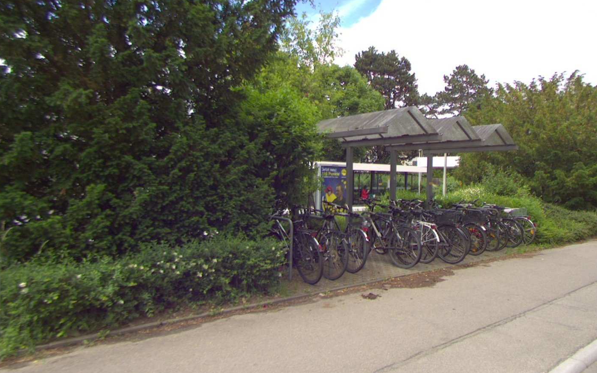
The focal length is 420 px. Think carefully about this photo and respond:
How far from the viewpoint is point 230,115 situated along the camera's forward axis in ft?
20.6

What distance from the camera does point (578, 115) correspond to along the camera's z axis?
13338 mm

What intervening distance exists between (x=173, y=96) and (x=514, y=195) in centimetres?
1011

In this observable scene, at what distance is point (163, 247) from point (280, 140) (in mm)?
2887

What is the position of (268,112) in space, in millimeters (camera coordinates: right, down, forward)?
(-520, -1218, 7265)

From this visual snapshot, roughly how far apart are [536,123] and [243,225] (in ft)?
37.7

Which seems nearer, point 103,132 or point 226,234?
point 103,132

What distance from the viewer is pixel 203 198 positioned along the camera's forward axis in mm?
5216

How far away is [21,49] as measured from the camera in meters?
4.00

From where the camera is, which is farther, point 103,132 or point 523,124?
point 523,124

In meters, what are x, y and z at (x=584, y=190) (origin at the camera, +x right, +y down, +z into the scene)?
(9.43, 0.11, 13.72)

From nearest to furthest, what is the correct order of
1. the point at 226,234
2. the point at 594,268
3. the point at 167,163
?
1. the point at 167,163
2. the point at 226,234
3. the point at 594,268

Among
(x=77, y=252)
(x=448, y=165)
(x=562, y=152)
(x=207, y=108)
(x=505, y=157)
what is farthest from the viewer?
(x=448, y=165)

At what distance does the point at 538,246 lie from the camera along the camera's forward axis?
10.1m

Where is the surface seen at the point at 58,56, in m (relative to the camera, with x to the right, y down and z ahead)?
(-2.51, -1.31, 4.49)

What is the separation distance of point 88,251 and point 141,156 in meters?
1.12

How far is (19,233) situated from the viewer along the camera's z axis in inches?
166

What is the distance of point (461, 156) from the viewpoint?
1540 cm

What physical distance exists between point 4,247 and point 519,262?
8.05 m

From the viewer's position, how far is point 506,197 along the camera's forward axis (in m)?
11.7

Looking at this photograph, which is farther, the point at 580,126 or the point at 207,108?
the point at 580,126

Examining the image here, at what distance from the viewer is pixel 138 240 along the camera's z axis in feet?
15.7

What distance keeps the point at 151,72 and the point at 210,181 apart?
153cm
